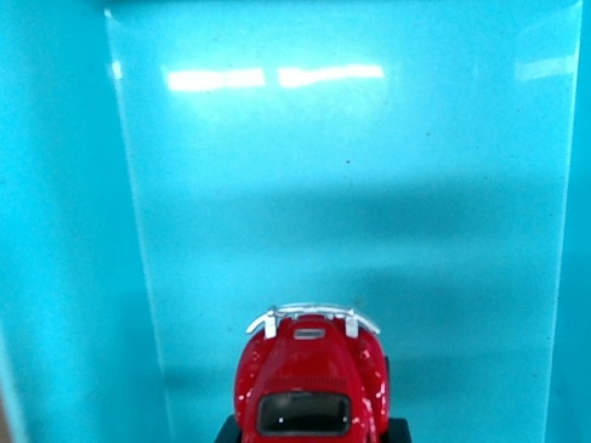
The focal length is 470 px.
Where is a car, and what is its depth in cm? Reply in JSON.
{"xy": [312, 381], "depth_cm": 13.0}
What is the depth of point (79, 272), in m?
0.191
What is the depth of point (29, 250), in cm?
16.4
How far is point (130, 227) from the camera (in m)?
0.231
